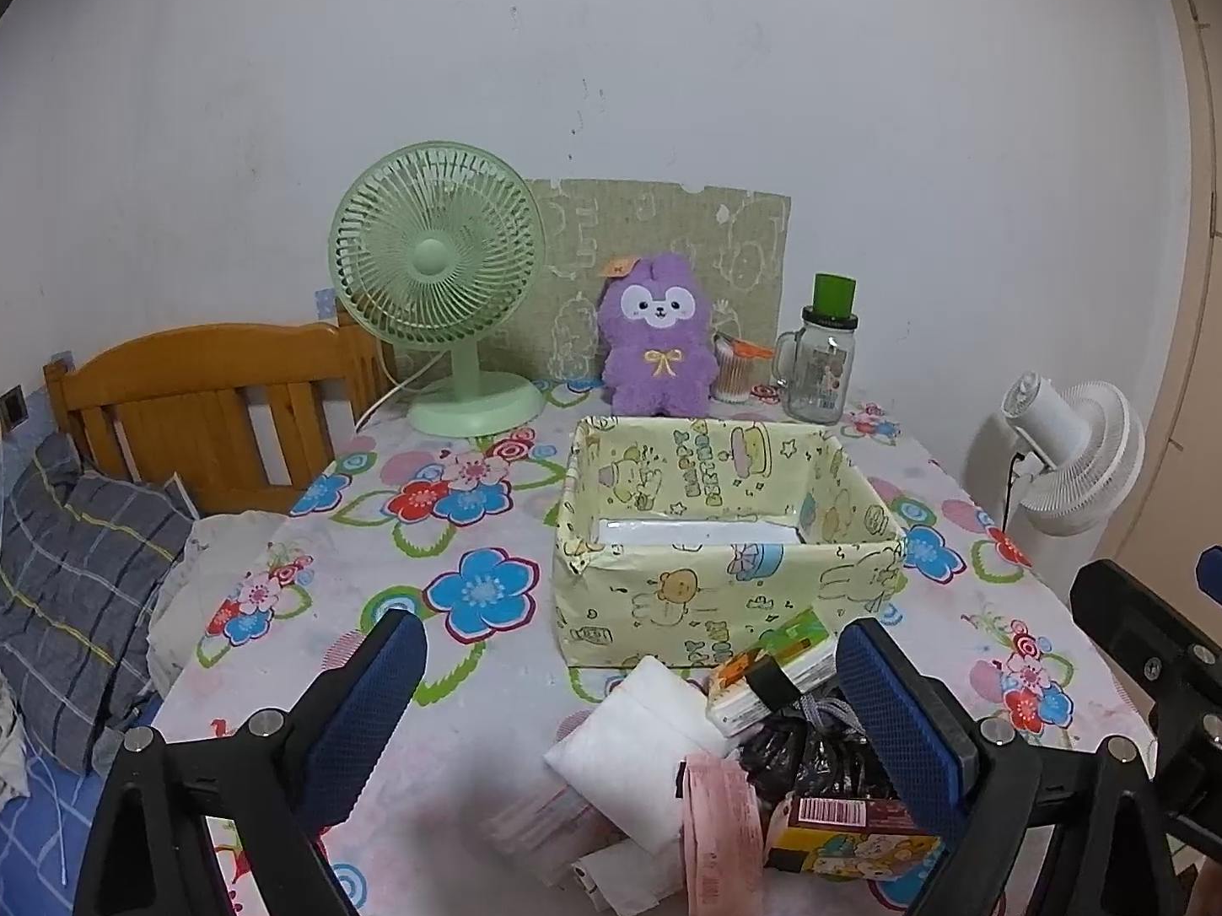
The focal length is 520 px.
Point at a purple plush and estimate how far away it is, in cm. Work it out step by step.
Position in the image: (654, 311)
Edge pixels: (606, 341), (709, 333)
Size in pixels = sqrt((709 - 606)^2 + (341 - 333)^2) = 103 px
Physical size: about 12.6 cm
Distance from the camera = focal length * physical size / size in pixels = 520 * 12.6 / 103 = 63.6 cm
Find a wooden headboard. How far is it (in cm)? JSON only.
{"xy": [194, 425], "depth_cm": 68.3}
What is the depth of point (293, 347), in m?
0.641
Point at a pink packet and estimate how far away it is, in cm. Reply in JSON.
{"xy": [724, 837], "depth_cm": 18.1}
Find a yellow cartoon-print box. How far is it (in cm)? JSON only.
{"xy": [676, 604], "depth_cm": 26.5}
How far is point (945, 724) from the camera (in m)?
0.067
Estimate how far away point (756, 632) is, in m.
0.284
